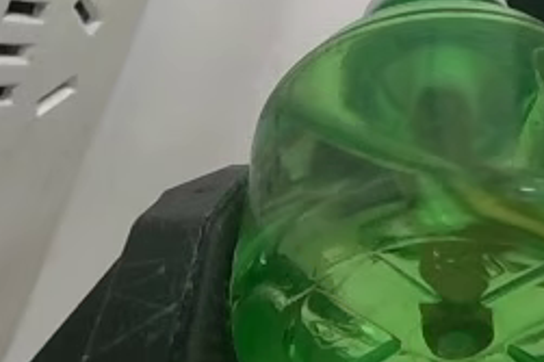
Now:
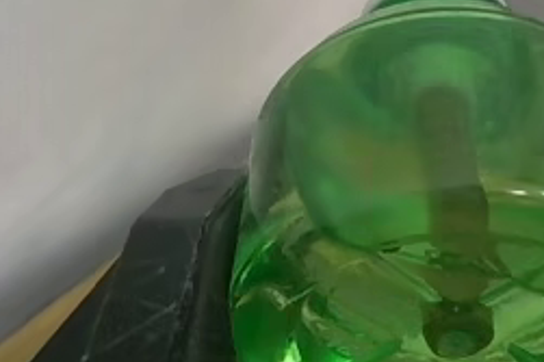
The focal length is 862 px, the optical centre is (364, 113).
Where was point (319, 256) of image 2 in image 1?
moved
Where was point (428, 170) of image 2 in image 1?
moved
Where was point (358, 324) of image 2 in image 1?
moved
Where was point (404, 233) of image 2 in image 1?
moved
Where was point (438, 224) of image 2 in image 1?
moved
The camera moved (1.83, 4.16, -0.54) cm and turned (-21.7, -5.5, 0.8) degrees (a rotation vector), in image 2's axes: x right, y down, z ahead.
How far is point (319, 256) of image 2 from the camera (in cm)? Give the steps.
Match in image 1: it moved, so can't triangulate
Estimated depth ≈ 7.5 cm
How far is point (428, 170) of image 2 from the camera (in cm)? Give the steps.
Match in image 1: it moved, so can't triangulate
Estimated depth ≈ 7.5 cm
